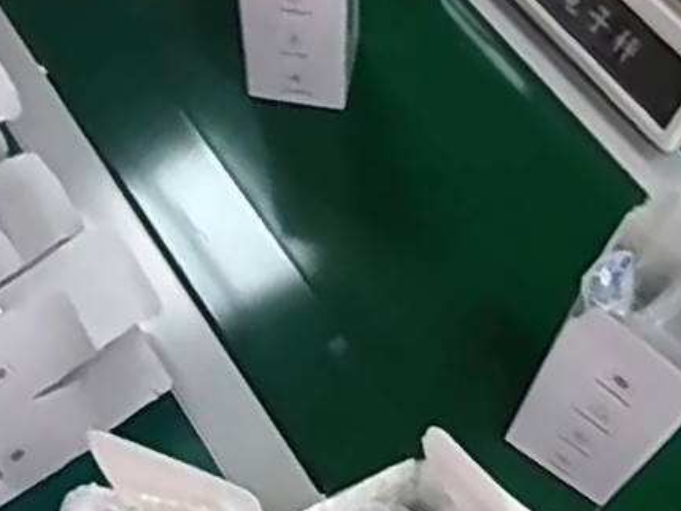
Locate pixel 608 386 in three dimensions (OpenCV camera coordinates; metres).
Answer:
(0.132, 0.064, 0.478)

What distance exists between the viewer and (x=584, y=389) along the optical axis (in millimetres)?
500

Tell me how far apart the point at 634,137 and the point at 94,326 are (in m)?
0.41

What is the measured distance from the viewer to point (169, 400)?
621mm

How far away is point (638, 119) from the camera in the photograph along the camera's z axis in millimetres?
686

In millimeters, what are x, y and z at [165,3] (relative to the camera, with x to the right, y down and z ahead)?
(-170, -245, 1003)

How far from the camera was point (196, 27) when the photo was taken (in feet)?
3.34

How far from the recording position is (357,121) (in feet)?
2.98

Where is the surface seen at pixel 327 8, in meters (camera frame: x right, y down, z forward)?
(-0.008, -0.158, 0.656)

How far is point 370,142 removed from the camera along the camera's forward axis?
90.2 cm

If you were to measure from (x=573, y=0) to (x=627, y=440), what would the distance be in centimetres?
34.6

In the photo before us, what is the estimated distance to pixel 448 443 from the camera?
0.35 metres

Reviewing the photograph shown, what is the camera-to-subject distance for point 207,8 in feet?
3.29

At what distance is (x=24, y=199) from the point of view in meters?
0.61
